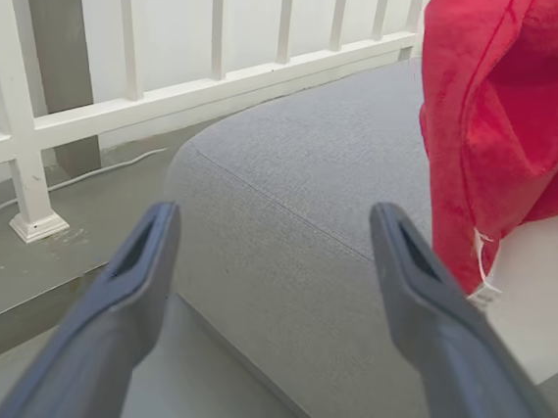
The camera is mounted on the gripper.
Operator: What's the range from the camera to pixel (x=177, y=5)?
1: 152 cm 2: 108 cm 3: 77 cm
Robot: 2
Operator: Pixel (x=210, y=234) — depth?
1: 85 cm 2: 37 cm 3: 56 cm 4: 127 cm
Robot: 3
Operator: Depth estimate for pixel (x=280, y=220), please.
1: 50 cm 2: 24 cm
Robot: 1
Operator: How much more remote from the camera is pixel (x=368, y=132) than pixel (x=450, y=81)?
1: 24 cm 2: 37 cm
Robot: 2
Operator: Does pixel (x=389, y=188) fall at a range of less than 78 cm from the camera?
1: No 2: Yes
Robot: 2
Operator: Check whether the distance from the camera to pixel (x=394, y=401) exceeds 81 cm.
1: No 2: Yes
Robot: 1
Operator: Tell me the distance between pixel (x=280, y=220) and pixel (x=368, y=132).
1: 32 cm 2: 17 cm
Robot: 2
